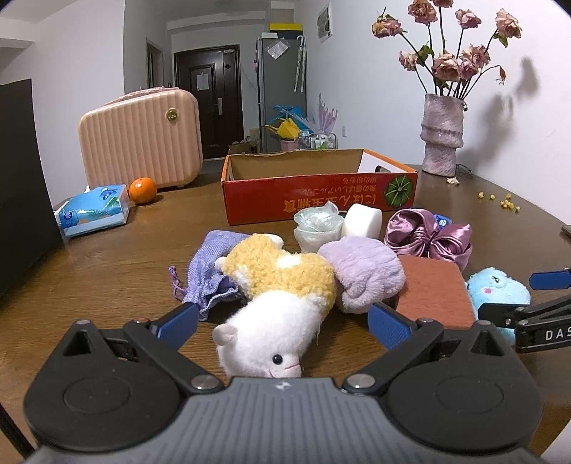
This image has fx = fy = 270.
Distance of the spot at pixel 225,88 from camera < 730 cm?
Yes
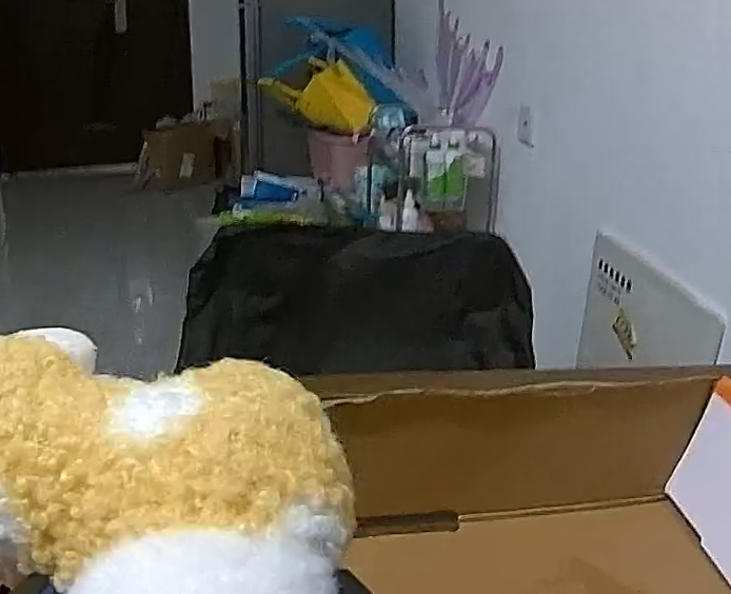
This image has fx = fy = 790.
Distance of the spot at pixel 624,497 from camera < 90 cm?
Yes
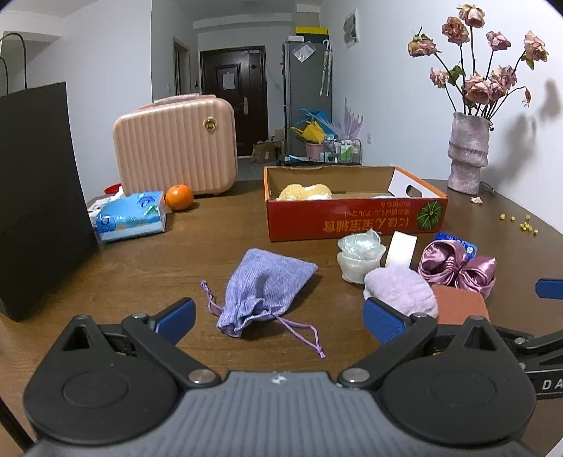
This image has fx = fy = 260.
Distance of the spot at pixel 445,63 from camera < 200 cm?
Yes
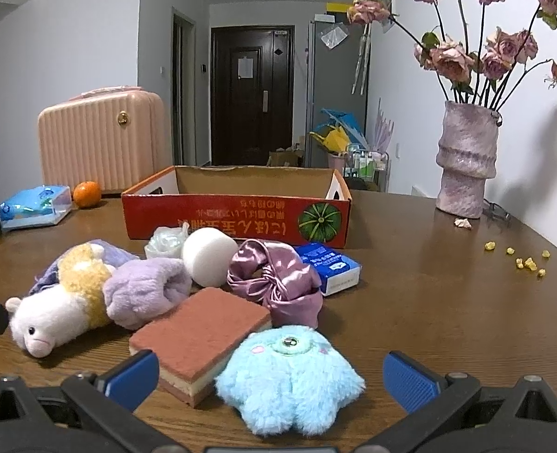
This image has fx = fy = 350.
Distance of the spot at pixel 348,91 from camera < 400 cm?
Yes
